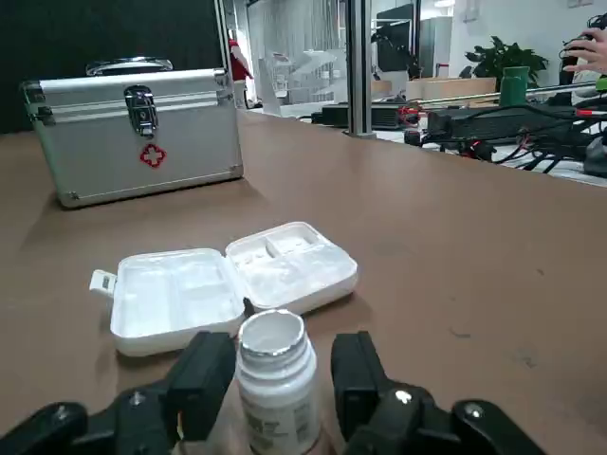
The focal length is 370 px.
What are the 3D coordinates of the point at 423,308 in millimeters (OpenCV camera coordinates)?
(76, 50, 237)

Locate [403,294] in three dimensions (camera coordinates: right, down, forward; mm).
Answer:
(67, 44, 253)

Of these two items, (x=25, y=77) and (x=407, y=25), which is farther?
(x=407, y=25)

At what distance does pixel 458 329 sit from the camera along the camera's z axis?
216mm

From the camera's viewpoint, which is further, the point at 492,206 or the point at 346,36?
the point at 346,36

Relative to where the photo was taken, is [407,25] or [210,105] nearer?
[210,105]

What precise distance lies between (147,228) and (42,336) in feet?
0.595

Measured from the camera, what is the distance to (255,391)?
0.443ft

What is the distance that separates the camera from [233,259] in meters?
0.292

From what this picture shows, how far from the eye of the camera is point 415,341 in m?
0.209

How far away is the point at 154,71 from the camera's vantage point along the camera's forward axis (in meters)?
0.508

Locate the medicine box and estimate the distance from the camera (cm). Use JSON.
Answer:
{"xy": [229, 284], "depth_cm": 25.5}

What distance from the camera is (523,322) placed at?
0.217 m

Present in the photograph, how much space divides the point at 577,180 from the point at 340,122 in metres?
0.631

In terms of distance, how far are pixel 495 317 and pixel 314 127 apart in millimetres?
865

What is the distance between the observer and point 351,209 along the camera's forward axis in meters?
0.412

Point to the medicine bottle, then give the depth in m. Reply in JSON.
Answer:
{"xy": [274, 380], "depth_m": 0.134}

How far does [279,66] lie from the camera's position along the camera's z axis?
4.925 ft

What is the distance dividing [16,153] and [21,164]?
0.224 metres
